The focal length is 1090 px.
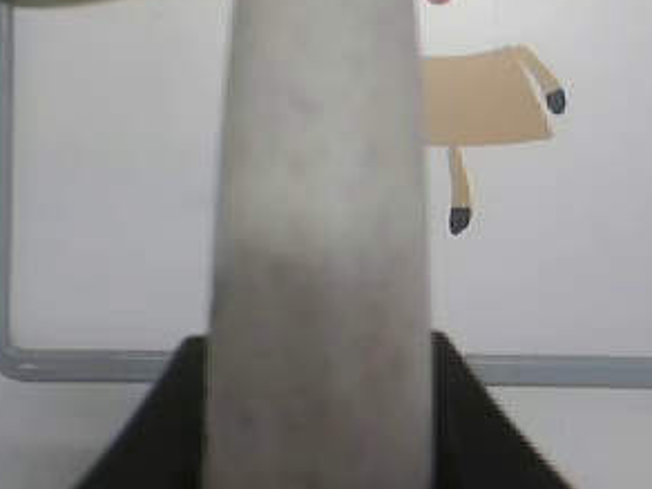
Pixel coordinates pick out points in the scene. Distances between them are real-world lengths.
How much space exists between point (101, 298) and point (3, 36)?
2.73 inches

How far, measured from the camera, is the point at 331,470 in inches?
3.48

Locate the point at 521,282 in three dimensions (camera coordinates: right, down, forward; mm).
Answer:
(49, 10, 278)

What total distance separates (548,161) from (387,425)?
19.5 cm

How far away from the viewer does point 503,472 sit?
91 millimetres

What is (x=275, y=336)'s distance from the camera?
89mm

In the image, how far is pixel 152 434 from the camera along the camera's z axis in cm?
9.8

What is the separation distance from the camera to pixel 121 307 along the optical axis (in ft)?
0.907

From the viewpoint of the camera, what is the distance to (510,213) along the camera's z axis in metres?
0.276

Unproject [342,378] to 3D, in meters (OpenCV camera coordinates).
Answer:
(0.001, 0.011, 0.089)

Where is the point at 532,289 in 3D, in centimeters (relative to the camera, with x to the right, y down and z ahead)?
(5.2, 1.1, 27.8)

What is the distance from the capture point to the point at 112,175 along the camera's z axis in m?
0.274

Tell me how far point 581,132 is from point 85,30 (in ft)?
0.415

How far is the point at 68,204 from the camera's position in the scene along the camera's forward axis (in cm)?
27.4

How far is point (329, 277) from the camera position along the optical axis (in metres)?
0.088

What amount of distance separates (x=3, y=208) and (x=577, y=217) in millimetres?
144

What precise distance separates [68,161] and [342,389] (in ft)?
0.653

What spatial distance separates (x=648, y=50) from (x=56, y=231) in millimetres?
155
